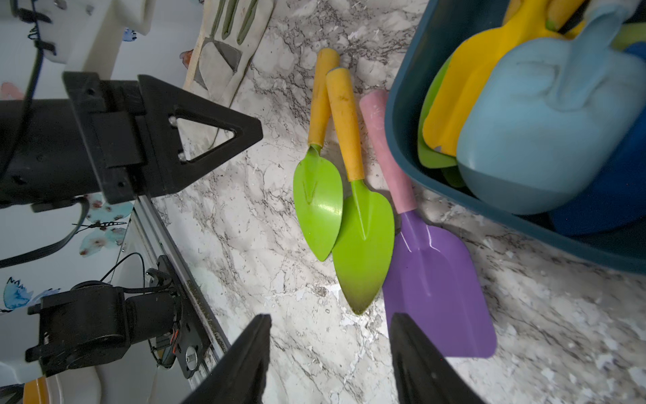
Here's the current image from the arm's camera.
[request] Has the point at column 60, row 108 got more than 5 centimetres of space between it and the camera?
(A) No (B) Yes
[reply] B
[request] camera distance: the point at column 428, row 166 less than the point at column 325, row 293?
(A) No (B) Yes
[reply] B
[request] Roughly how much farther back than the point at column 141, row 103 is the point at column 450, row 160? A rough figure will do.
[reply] 2 centimetres
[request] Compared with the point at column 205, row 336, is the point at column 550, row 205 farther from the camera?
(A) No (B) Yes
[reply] A
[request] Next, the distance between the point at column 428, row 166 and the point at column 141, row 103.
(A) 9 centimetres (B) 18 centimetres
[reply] B
